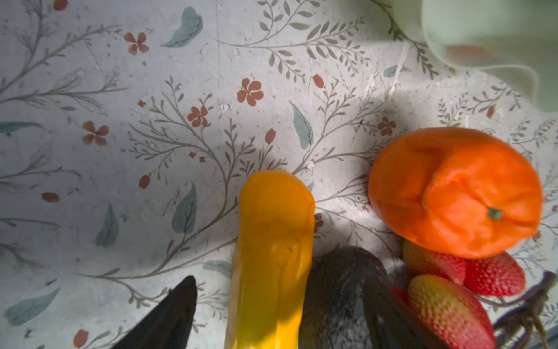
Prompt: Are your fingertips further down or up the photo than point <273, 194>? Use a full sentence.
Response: In the photo, the fingertips appear further down.

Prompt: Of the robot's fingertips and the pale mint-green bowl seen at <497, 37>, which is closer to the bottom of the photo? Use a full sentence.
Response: The robot's fingertips are nearer the bottom of the photo than the pale mint-green bowl seen at <497, 37>.

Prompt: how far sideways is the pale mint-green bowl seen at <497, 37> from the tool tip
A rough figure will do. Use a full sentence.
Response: The sideways correction needed to align the end effector with the pale mint-green bowl is 174 millimeters to the right.

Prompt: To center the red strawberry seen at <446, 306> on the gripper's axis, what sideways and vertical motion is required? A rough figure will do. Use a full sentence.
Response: Aiming the tool tip at the red strawberry seen at <446, 306> without moving forward requires 91 millimeters to the right and 19 millimeters down.

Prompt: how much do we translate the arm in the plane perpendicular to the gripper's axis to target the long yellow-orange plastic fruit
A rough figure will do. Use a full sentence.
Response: The lateral and vertical move bringing the gripper in line with the long yellow-orange plastic fruit is 3 millimeters to the left and 8 millimeters up.

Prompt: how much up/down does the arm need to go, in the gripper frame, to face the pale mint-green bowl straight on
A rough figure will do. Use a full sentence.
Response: For the arm to point straight at the pale mint-green bowl, its up/down shift in the gripper's own frame is 109 millimeters up.

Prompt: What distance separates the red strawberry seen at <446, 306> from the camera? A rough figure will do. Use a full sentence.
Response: From the viewpoint of this photo, the red strawberry seen at <446, 306> is 106 millimeters away.

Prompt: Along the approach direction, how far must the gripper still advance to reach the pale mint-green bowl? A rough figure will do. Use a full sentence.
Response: Looking down the gripper's axis, the fingertips are behind the pale mint-green bowl by 119 millimeters.

